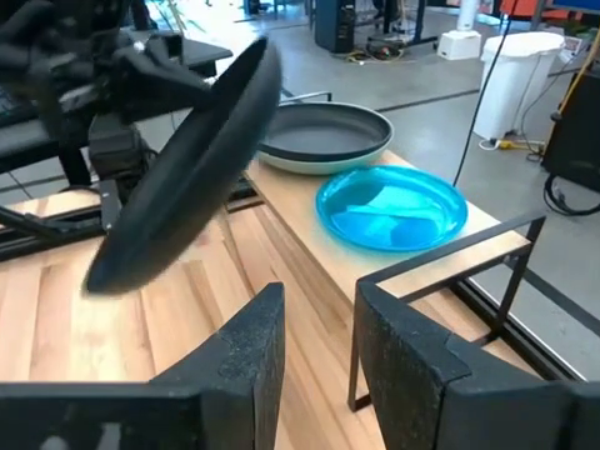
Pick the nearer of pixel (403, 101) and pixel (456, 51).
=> Pixel (403, 101).
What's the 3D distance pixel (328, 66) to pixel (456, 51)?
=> Approximately 1411 mm.
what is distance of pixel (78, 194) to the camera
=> Approximately 770 mm.
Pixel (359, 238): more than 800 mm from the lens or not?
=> No.
